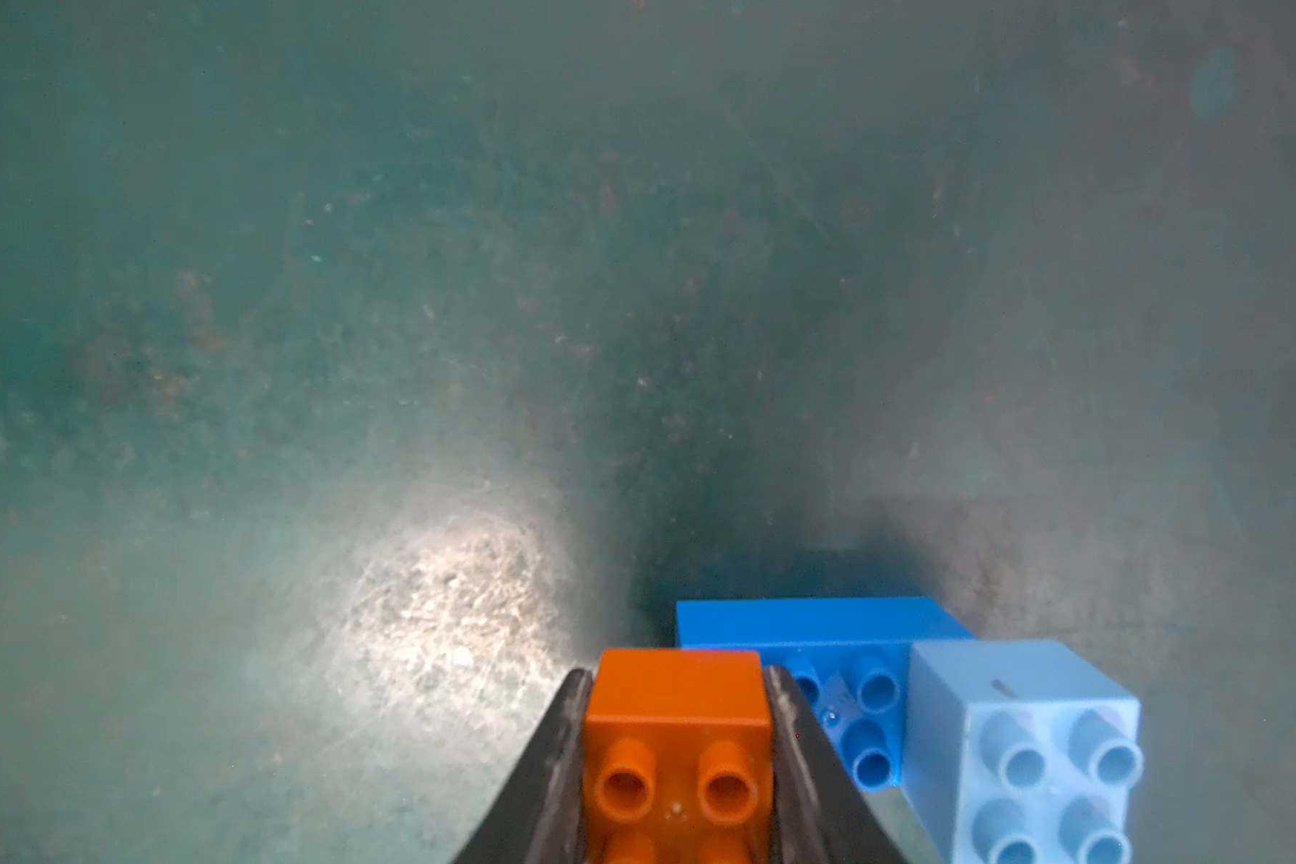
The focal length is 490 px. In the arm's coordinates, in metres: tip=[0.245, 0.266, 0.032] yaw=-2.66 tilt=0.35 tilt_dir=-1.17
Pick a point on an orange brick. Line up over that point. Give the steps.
Orange brick: pixel (676, 729)
Spot straight below the gripper: (661, 704)
Gap right in the picture ≈ 0.002 m
Gap up in the picture ≈ 0.011 m (as if seen from straight overhead; perspective puts the point's pixel below the landing spot)
Picture right, in the arm's axes = (cos(yaw), sin(yaw)) = (cos(-2.66), sin(-2.66)) = (-0.886, -0.463)
Picture up, in the arm's axes = (-sin(yaw), cos(yaw)) = (0.463, -0.886)
Move = gap right · picture right + gap up · picture up = 0.002 · (-0.886, -0.463) + 0.011 · (0.463, -0.886) = (0.003, -0.011) m
Goal = tip + move = (0.245, 0.266) + (0.003, -0.011) = (0.248, 0.255) m
Length of the move = √(0.003² + (-0.011)²) = 0.011 m
Already lined up (within 0.02 m)? 0.011 < 0.02, so yes
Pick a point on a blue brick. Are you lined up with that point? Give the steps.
Blue brick: pixel (1022, 753)
Spot straight below the gripper: (661, 704)
Gap right in the picture ≈ 0.062 m
Gap up in the picture ≈ 0.000 m
Picture right, in the arm's axes = (cos(yaw), sin(yaw)) = (cos(-2.66), sin(-2.66)) = (-0.886, -0.463)
Picture up, in the arm's axes = (-sin(yaw), cos(yaw)) = (0.463, -0.886)
Move = gap right · picture right + gap up · picture up = 0.062 · (-0.886, -0.463) + 0.000 · (0.463, -0.886) = (-0.055, -0.029) m
Goal = tip + move = (0.245, 0.266) + (-0.055, -0.029) = (0.190, 0.237) m
Length of the move = √((-0.055)² + (-0.029)²) = 0.062 m
Lined up (within 0.02 m)? 0.062 ≥ 0.02, so no
